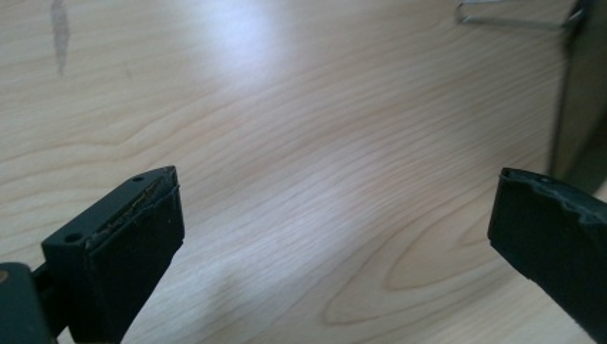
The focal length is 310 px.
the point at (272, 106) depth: 17.1 cm
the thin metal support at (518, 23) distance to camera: 22.1 cm
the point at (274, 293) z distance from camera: 12.1 cm
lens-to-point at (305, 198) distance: 14.2 cm
